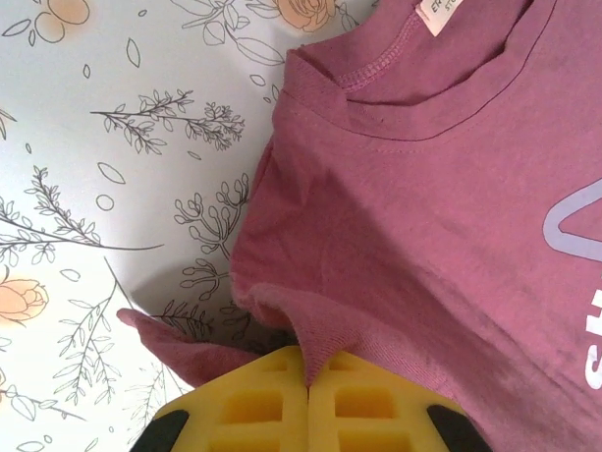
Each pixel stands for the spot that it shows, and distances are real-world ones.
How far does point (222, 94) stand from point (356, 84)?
2.22 inches

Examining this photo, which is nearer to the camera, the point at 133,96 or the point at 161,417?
the point at 161,417

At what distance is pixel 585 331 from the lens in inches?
8.54

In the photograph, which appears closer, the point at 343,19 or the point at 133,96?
the point at 133,96

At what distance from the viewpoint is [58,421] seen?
15.0 cm

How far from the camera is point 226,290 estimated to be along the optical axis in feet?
0.539

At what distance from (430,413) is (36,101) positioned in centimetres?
15.4

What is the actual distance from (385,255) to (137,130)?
116mm

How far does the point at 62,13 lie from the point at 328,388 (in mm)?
150

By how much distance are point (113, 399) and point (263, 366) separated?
0.110 metres

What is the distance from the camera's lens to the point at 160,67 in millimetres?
144

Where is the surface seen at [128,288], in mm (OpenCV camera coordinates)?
(-69, 25, 151)

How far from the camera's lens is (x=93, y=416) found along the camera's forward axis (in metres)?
0.154

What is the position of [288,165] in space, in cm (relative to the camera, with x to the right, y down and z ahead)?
(-0.5, -2.5, 15.7)

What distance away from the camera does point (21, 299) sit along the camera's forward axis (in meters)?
0.140

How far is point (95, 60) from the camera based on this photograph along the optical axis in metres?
0.137

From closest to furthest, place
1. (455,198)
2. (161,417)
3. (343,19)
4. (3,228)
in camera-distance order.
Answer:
1. (161,417)
2. (3,228)
3. (343,19)
4. (455,198)

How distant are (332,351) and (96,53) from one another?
132 millimetres

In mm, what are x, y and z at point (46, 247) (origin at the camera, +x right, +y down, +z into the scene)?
(-94, 8, 140)

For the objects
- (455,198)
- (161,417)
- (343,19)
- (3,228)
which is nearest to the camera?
(161,417)

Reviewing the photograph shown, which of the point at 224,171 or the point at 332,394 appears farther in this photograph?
the point at 224,171

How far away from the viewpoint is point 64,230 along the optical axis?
0.142 m

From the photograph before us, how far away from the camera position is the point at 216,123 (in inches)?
6.04
